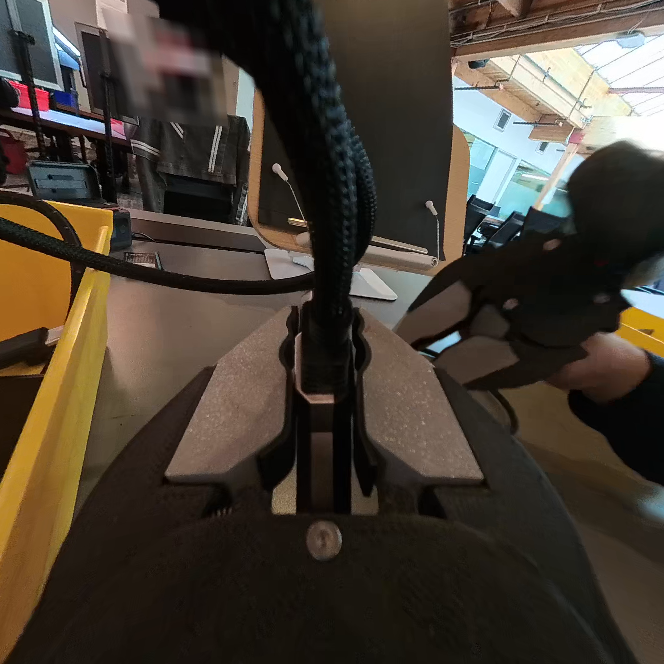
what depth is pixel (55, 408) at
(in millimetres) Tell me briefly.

Roughly 86mm from the viewpoint.

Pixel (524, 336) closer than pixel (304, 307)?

no

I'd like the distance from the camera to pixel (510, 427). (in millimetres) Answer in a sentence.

That's 294mm.

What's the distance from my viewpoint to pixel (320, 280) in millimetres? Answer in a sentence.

I'd estimate 75mm.

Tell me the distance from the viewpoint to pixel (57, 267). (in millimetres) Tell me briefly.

About 204mm.

